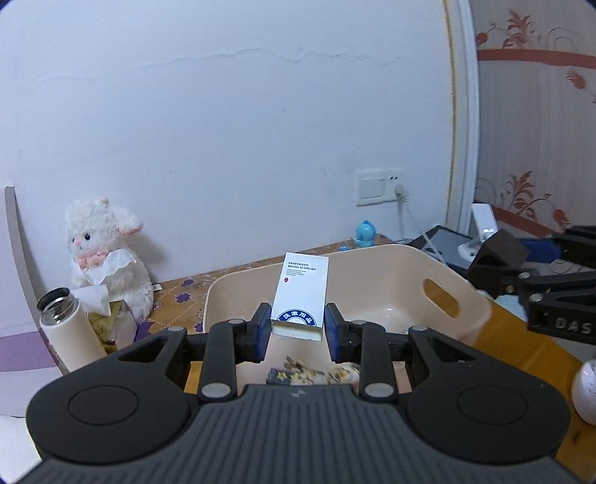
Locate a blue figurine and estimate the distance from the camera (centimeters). x=364, y=233, 61.8 centimeters
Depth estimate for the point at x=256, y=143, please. Approximately 52.5 centimeters.
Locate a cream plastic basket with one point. x=462, y=294
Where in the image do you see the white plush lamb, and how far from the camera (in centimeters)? x=104, y=252, 37.6 centimeters
